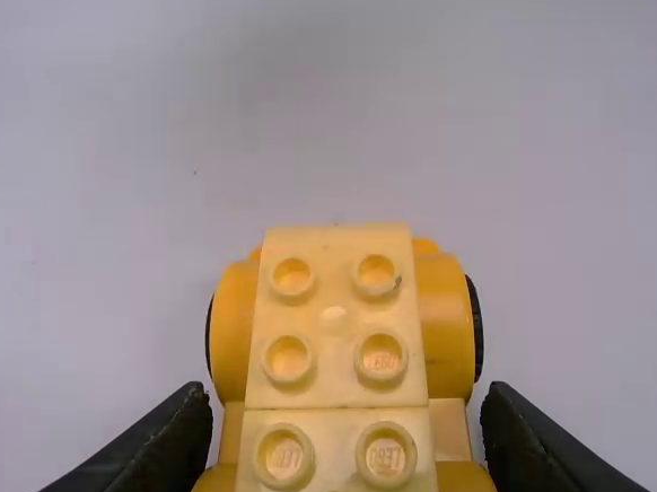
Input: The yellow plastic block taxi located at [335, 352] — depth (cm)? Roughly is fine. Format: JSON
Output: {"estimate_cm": 8}
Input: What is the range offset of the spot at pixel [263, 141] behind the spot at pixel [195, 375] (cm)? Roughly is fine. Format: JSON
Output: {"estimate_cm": 5}
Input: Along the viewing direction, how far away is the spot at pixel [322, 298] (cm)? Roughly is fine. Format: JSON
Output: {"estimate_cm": 8}
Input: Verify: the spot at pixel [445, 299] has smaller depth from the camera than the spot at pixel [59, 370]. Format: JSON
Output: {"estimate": true}
